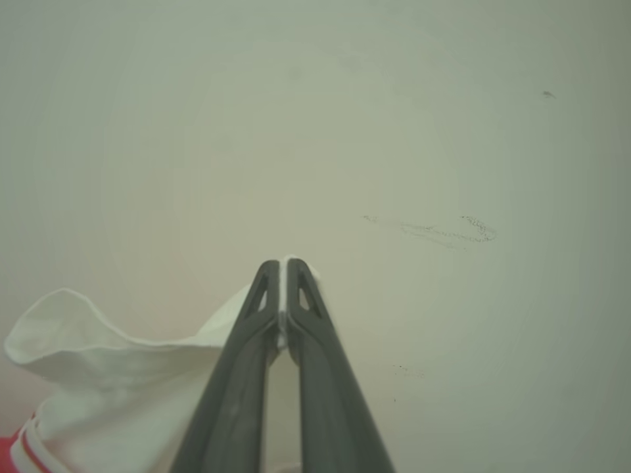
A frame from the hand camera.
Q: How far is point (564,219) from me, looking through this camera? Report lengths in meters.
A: 0.250 m
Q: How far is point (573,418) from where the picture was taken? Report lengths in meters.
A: 0.244 m
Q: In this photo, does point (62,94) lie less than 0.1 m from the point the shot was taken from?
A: no
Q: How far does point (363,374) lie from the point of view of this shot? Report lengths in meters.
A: 0.248 m
